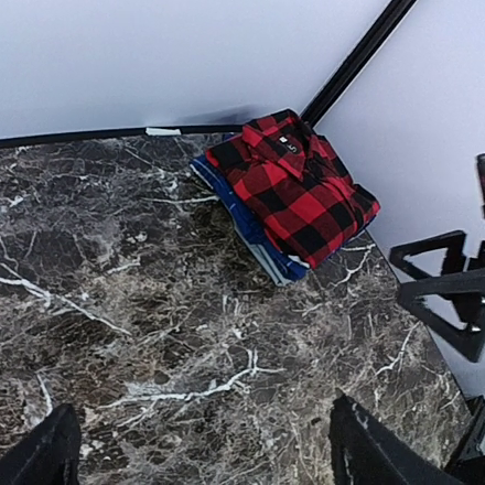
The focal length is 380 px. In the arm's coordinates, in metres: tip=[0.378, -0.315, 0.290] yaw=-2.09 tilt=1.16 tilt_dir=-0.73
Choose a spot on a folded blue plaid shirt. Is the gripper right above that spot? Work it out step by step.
Folded blue plaid shirt: pixel (249, 229)
Where the gripper would land: (74, 459)
Offset right in the picture ≈ 0.183 m
Offset up in the picture ≈ 0.300 m
Picture right, in the arm's axes = (cos(yaw), sin(yaw)) = (cos(-2.09), sin(-2.09)) = (-0.496, -0.868)
Picture up, in the arm's axes = (-sin(yaw), cos(yaw)) = (0.868, -0.496)
Move = offset right × picture right + offset up × picture up = 0.183 × (-0.496, -0.868) + 0.300 × (0.868, -0.496) = (0.170, -0.308) m
New position = tip + move = (0.378, -0.315) + (0.170, -0.308) = (0.548, -0.623) m
Length of the move = √(0.170² + (-0.308)²) = 0.352 m
Lined up (within 0.02 m)? 0.352 ≥ 0.02, so no
